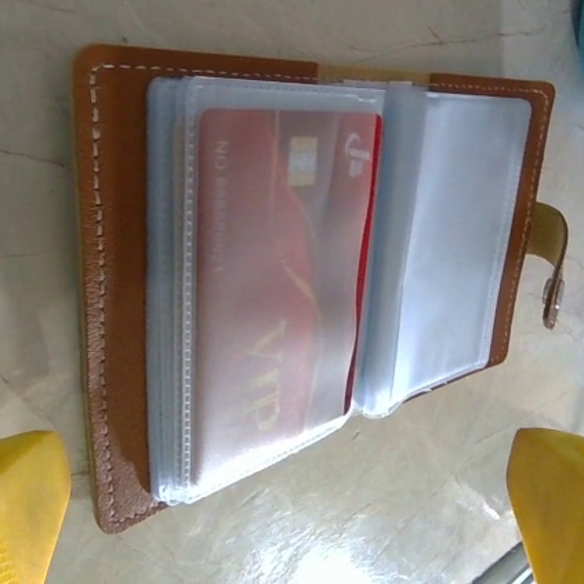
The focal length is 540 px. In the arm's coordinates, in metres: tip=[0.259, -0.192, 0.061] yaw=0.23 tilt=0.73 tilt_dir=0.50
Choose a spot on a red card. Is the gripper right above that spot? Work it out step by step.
Red card: pixel (285, 280)
Spot straight below the gripper: (188, 388)
Error right in the image ≈ 0.026 m
Error up in the image ≈ 0.019 m
Image right, in the arm's axes = (cos(yaw), sin(yaw)) = (cos(0.23), sin(0.23)) = (0.974, 0.228)
Image up, in the arm's axes = (-sin(yaw), cos(yaw)) = (-0.228, 0.974)
Move = error right × image right + error up × image up = 0.026 × (0.974, 0.228) + 0.019 × (-0.228, 0.974) = (0.021, 0.024) m
Goal = tip + move = (0.259, -0.192) + (0.021, 0.024) = (0.280, -0.168) m
Length of the move = √(0.021² + 0.024²) = 0.032 m
Lined up (within 0.02 m)? 0.032 ≥ 0.02, so no
